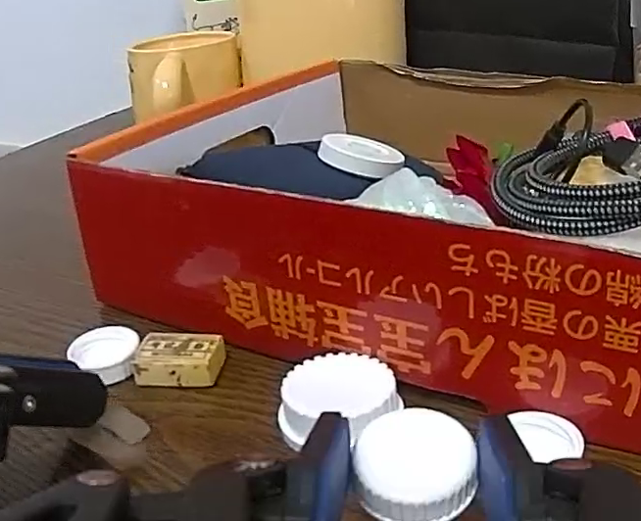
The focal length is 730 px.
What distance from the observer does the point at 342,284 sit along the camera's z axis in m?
0.241

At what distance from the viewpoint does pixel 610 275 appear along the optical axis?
0.186 m

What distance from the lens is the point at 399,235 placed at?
21.9 cm

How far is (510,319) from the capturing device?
0.692ft

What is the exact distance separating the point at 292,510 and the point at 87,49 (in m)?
1.092

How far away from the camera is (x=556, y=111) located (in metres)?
0.402

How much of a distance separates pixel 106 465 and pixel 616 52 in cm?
51.1

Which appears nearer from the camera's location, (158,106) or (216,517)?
(216,517)

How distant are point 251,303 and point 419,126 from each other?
22.9cm

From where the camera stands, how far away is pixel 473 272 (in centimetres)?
21.1

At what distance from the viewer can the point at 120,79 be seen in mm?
1046

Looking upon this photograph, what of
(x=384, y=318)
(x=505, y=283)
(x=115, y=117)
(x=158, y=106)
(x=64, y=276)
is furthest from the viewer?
(x=115, y=117)

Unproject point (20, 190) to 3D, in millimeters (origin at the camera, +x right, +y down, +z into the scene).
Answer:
(-226, -51, 512)

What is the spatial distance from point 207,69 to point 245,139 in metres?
0.202

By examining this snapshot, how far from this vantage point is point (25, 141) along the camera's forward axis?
1240 millimetres

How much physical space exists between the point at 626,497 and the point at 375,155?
0.870ft

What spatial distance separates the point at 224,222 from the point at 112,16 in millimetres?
872

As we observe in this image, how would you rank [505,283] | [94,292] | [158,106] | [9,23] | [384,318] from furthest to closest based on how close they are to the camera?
[9,23], [158,106], [94,292], [384,318], [505,283]

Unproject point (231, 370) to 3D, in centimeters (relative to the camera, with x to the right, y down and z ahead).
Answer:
(-3.4, 4.2, 27.6)

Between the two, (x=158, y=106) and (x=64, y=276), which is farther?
(x=158, y=106)

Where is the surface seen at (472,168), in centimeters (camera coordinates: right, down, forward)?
(6.1, -3.7, 28.7)

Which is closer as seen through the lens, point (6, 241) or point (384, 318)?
point (384, 318)

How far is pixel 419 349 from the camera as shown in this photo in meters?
0.236
